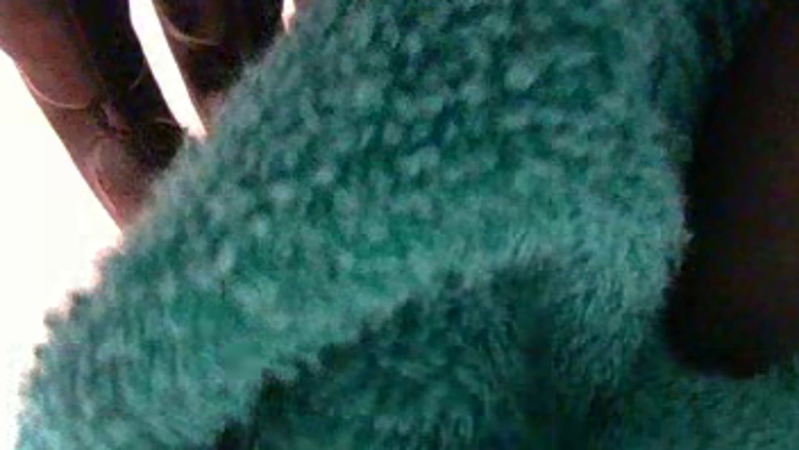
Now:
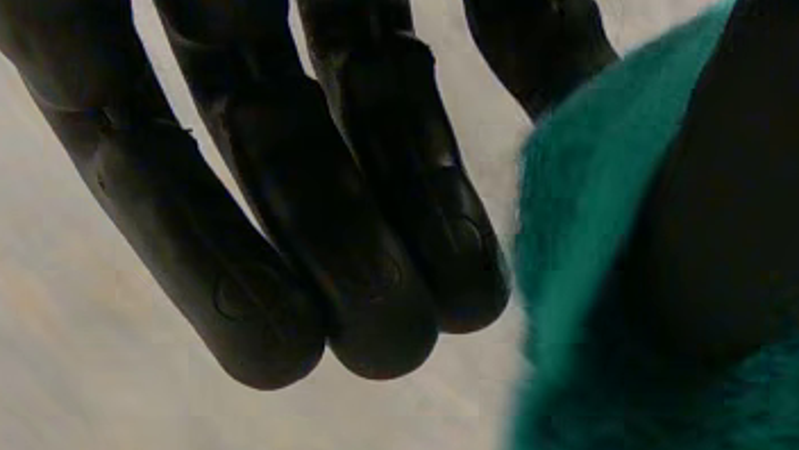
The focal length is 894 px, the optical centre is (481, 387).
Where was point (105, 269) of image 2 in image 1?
out of view
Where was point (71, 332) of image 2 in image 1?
out of view
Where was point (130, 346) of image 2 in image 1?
out of view
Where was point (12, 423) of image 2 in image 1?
out of view
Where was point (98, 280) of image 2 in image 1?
out of view
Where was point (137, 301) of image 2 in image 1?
out of view
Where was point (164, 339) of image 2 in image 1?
out of view
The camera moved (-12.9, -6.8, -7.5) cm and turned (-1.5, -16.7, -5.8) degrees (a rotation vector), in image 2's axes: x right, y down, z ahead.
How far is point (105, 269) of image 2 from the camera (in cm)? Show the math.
Match in image 1: out of view, so can't triangulate
Depth ≈ 61.6 cm
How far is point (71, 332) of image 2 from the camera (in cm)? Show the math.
Match in image 1: out of view, so can't triangulate
Depth ≈ 61.7 cm
